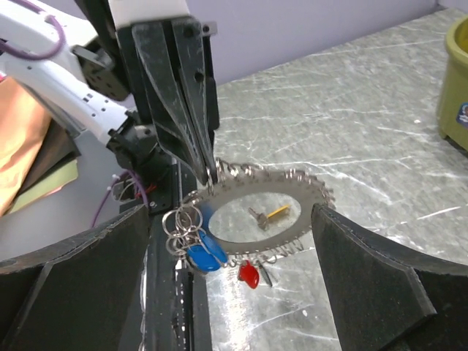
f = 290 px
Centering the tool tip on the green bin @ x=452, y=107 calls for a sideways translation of three hundred twenty-three millimetres right.
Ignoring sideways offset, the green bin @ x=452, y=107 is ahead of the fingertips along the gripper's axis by two hundred seventy-one millimetres.
